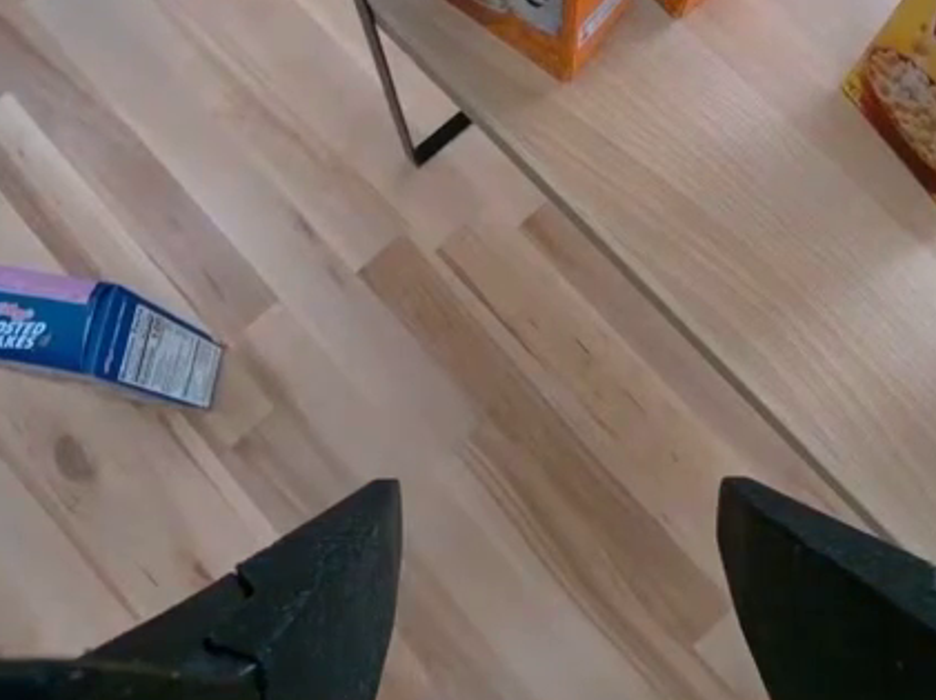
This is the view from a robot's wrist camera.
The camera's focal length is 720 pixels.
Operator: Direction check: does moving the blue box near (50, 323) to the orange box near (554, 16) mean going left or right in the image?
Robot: right
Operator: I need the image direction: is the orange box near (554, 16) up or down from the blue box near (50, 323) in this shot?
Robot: up
